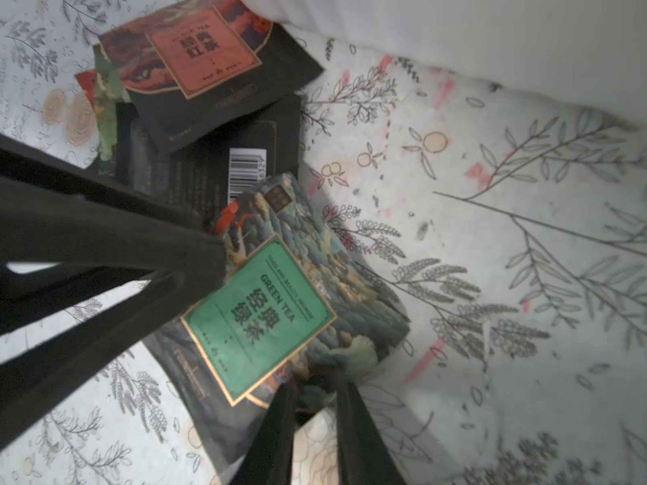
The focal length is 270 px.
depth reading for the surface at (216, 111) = 11.7 centimeters
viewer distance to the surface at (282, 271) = 10.5 centimeters
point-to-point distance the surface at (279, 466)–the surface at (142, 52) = 17.1 centimeters
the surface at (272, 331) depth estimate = 10.2 centimeters
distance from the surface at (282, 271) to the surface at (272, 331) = 2.1 centimeters
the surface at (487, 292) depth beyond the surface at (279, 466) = 3.1 centimeters
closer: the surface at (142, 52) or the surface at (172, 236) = the surface at (172, 236)
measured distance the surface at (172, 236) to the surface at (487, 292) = 10.5 centimeters
